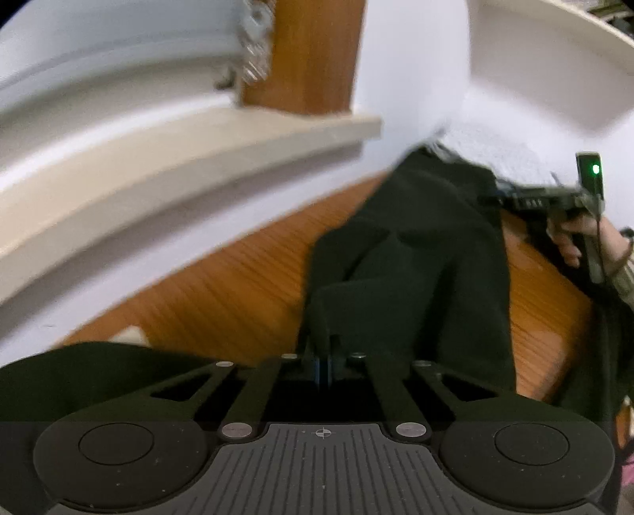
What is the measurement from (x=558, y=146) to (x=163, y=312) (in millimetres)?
962

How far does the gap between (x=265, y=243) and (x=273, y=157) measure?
94 mm

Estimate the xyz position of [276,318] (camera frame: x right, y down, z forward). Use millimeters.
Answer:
(-36, 39, 226)

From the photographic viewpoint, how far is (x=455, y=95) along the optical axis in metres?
0.600

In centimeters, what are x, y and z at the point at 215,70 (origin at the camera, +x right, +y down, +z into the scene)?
(-11.9, -21.5, 25.9)

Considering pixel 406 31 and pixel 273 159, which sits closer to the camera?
pixel 273 159

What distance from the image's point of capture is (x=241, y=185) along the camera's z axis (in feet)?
0.876

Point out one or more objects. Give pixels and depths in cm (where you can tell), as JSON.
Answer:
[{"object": "wooden table", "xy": [221, 289], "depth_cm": 24.0}, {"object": "dark garment", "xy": [412, 253]}]

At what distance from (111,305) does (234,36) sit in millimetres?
281

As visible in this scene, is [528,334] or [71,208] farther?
[528,334]

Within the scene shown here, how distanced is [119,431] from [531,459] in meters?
0.088

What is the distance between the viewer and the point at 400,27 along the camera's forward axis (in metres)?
0.311

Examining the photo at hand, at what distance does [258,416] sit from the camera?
0.063 metres

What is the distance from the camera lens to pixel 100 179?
0.143 m

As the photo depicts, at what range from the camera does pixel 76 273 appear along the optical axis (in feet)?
0.542

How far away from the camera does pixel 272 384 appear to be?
8.0 cm

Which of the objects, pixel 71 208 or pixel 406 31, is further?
pixel 406 31

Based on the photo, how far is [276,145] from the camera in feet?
0.740
